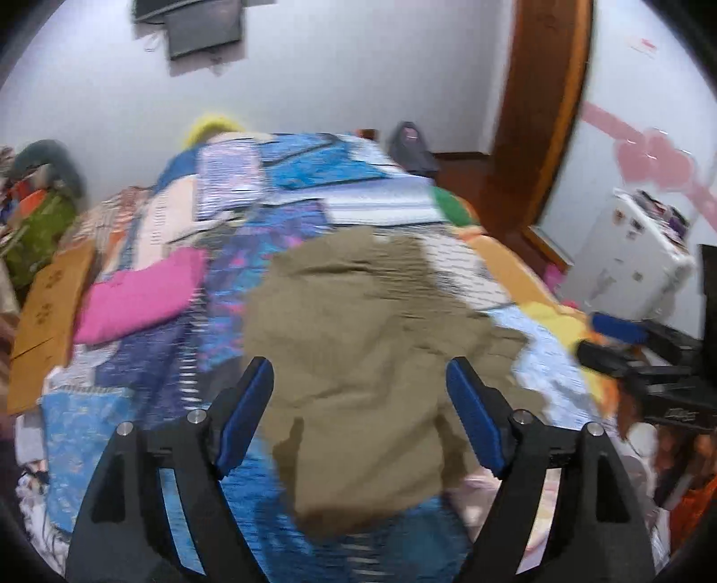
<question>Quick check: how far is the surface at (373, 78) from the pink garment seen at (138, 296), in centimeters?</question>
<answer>That's roughly 170.1 centimetres.</answer>
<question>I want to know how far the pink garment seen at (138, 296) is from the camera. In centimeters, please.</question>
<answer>About 34.1 centimetres.</answer>
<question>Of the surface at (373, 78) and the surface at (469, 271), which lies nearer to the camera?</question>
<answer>I'd say the surface at (469, 271).</answer>
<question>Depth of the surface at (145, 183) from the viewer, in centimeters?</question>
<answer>116.4 centimetres from the camera.</answer>
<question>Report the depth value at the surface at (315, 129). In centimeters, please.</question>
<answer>Around 146.7 centimetres.</answer>
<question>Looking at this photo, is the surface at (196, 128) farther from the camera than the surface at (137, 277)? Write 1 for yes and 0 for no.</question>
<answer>1</answer>
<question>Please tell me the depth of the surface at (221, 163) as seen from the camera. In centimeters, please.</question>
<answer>Its depth is about 60.2 centimetres.</answer>
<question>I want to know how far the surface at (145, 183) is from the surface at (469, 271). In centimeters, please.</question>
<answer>It's about 171.8 centimetres.</answer>
